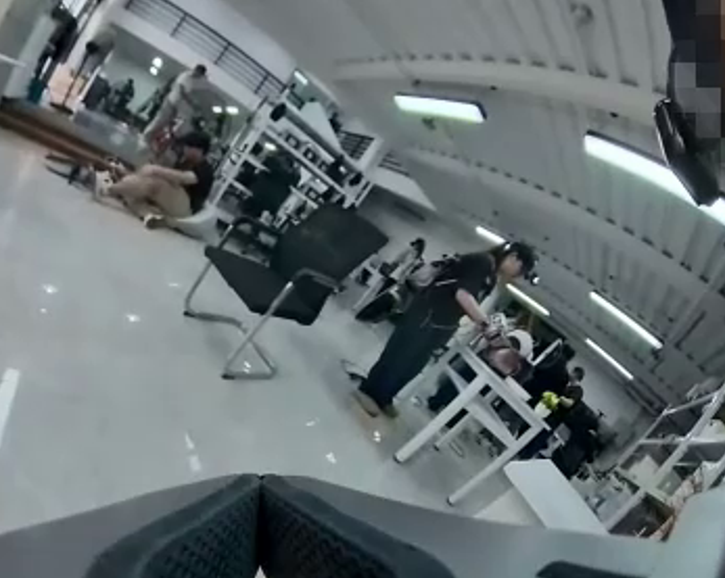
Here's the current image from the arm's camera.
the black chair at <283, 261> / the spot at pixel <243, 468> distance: 1.1 m.
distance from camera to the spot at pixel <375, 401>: 2.5 m.
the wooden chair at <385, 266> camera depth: Wooden chair not visible.
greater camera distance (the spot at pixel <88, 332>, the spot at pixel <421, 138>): The spot at pixel <421, 138>.
